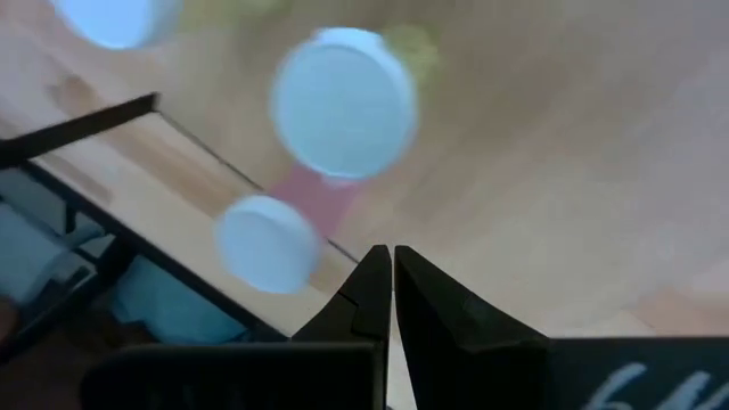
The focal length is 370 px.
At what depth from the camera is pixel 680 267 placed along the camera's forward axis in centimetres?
12.5

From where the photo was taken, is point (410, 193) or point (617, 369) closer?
point (617, 369)

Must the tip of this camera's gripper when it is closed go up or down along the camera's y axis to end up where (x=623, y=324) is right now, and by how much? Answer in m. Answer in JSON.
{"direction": "down", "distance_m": 0.045}

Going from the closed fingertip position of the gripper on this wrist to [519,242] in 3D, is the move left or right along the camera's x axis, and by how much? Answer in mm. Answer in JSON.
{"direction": "right", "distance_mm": 49}

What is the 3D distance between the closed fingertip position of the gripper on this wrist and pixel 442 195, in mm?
41

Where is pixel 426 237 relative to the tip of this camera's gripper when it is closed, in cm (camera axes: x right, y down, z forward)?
(1.6, -0.5, 4.1)

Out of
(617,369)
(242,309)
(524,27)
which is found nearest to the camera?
(617,369)

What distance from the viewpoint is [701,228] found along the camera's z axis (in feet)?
0.38

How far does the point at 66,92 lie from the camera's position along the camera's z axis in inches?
9.14

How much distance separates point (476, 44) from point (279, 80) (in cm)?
6.9

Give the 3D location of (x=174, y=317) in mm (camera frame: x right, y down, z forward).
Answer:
(-299, 184, 593)

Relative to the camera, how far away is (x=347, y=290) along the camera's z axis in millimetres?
76

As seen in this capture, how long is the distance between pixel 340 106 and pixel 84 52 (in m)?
0.22

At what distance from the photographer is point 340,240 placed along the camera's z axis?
0.16 m

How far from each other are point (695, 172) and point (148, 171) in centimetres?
27.6

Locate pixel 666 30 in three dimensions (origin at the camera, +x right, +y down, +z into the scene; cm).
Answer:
(8.0, -4.5, 9.6)

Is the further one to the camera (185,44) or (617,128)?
(185,44)

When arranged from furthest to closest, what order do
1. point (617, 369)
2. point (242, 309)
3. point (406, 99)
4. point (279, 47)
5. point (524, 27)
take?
point (242, 309) → point (279, 47) → point (524, 27) → point (406, 99) → point (617, 369)

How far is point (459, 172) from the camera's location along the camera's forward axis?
132mm

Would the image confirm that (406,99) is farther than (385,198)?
No

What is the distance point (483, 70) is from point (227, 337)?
2.145ft

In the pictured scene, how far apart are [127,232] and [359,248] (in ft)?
0.71

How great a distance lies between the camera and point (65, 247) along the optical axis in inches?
19.19

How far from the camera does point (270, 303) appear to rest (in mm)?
274

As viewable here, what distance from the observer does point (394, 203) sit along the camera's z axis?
0.481 ft

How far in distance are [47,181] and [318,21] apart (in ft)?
0.92

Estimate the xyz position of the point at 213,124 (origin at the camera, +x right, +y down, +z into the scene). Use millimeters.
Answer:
(-61, -32, 153)
